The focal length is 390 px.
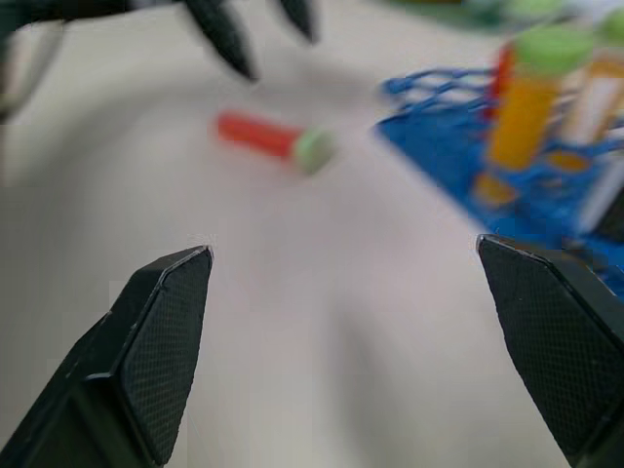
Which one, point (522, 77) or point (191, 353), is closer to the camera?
point (191, 353)

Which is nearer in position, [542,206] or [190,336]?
[190,336]

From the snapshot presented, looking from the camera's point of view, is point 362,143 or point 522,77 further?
point 362,143

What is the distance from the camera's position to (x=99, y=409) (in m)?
0.056

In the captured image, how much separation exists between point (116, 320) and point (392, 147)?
30.2 cm

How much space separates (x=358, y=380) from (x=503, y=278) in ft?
0.368

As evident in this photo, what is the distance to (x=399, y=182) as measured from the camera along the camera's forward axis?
301mm

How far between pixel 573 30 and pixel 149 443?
245mm

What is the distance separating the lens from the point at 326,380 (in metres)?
0.182

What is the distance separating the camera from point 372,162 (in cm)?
32.2

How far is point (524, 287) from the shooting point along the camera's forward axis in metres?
0.079

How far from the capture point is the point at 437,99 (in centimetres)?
31.2

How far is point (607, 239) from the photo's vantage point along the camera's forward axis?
19.3 cm

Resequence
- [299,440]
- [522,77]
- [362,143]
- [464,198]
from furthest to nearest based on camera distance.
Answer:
[362,143] > [464,198] > [522,77] > [299,440]

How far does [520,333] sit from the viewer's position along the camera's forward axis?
81 mm

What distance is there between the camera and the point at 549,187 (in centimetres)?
22.6

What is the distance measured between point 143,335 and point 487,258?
77 millimetres

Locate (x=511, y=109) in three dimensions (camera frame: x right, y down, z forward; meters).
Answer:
(0.113, -0.069, 0.217)

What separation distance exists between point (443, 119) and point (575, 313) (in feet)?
0.814

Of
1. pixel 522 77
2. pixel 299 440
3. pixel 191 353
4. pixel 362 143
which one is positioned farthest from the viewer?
pixel 362 143

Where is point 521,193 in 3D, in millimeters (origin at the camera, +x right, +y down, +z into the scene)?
(121, -22, 222)

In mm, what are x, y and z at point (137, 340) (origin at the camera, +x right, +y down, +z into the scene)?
(-27, 17, 61)

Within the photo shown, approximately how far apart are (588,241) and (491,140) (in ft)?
0.264
